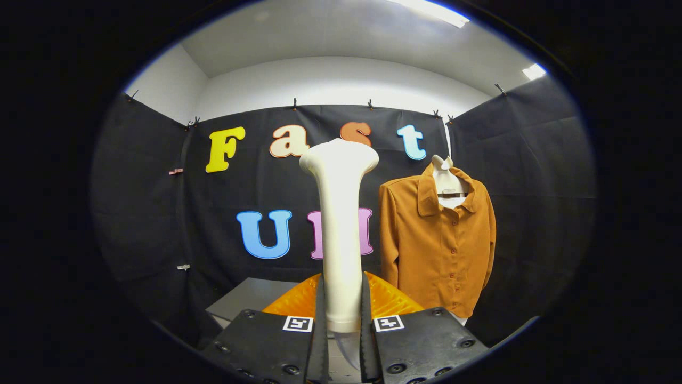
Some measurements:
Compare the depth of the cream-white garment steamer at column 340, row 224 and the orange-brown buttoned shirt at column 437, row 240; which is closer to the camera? cream-white garment steamer
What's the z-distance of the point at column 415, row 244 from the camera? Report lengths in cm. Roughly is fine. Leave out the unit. 41
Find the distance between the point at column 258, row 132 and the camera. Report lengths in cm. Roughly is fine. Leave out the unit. 89
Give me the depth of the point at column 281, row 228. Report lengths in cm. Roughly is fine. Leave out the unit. 88
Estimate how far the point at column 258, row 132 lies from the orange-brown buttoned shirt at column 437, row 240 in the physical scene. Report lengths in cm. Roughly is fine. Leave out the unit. 107
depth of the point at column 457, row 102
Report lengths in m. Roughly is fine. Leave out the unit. 1.20
